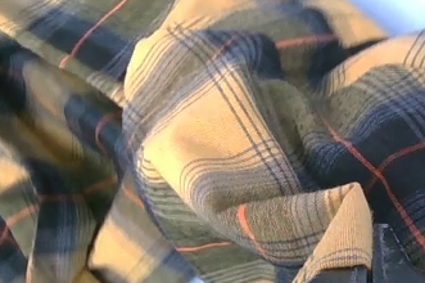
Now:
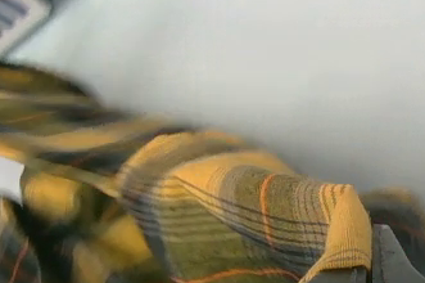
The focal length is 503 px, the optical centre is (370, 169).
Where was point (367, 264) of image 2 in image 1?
on the gripper
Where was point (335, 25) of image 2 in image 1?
out of view
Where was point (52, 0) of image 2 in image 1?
out of view
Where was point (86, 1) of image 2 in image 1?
out of view
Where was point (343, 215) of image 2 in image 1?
moved
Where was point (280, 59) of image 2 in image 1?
out of view
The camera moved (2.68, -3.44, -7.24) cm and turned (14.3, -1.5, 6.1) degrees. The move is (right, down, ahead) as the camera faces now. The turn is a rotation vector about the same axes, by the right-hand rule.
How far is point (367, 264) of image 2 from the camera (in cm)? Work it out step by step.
Same point in image 1: it moves with the camera, so can't triangulate
Depth by eye ~ 10.8 cm
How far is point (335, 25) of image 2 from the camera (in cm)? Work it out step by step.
Same point in image 1: out of view, so can't triangulate
Depth by eye ~ 51.2 cm
